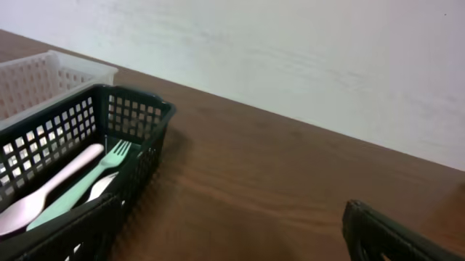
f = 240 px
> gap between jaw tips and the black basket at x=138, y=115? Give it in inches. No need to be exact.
~12 inches
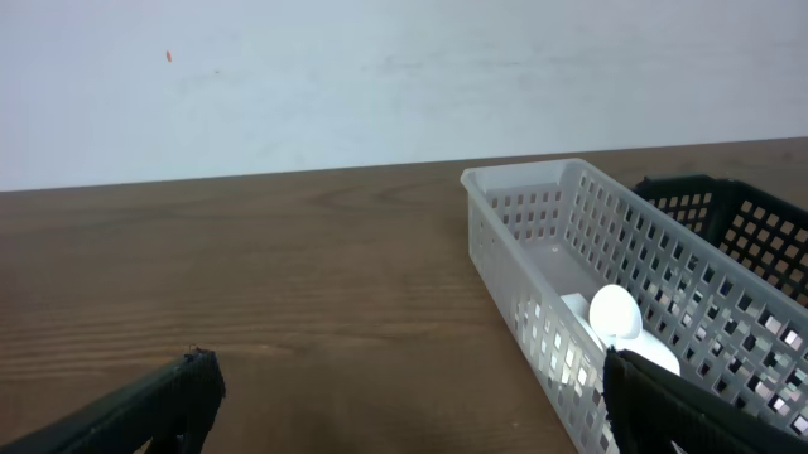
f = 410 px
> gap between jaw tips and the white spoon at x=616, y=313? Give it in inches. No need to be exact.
~10 inches
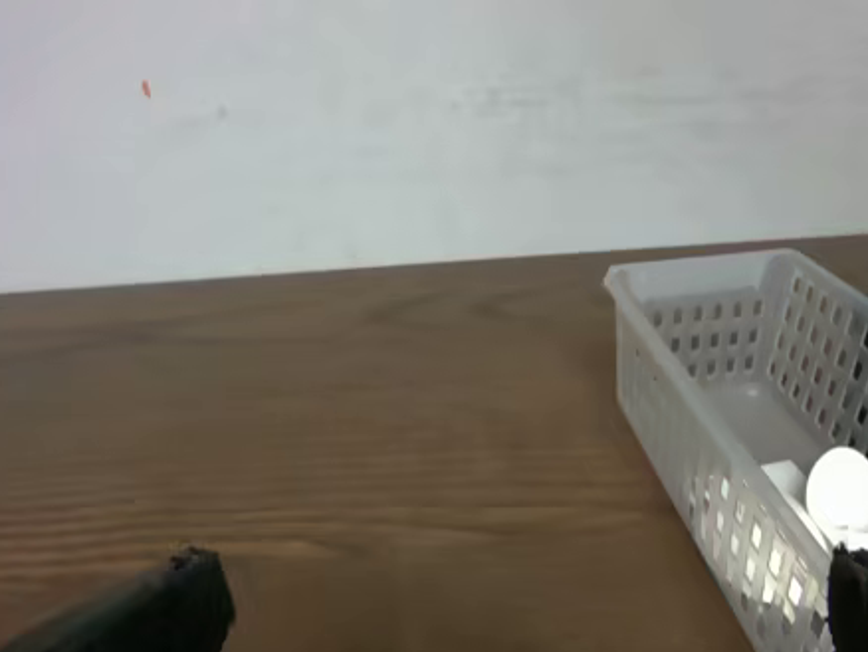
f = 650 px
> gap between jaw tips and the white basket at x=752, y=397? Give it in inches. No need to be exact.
~14 inches
